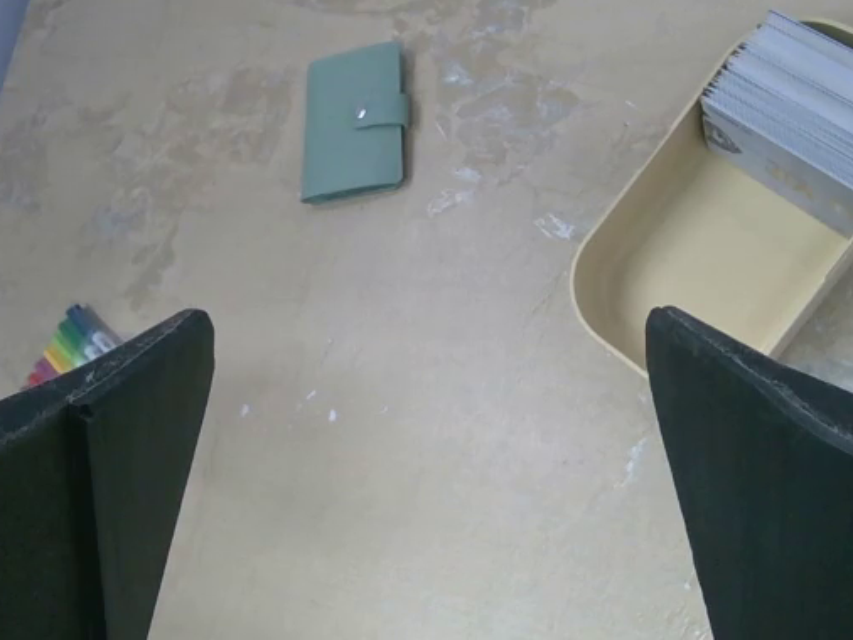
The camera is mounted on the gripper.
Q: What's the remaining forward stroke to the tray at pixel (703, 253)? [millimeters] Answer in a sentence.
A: Depth-wise, along the approach, the tray at pixel (703, 253) lies in front of the fingers by 154 mm.
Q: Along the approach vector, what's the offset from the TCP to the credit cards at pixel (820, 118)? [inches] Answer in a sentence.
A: Looking down the gripper's axis, the fingertips are behind the credit cards at pixel (820, 118) by 6.3 in.
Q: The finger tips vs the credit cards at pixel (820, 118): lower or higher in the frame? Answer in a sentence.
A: The finger tips are lower in the frame.
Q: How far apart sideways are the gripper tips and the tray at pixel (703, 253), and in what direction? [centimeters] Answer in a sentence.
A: The horizontal offset in the image from the tool tip to the tray at pixel (703, 253) is 14.2 cm right.
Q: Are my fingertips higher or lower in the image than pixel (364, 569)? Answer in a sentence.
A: The fingertips are higher in the image.
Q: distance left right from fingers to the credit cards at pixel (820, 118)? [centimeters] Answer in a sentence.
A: The side-to-side move that centers the gripper on the credit cards at pixel (820, 118) is 17.0 cm right.
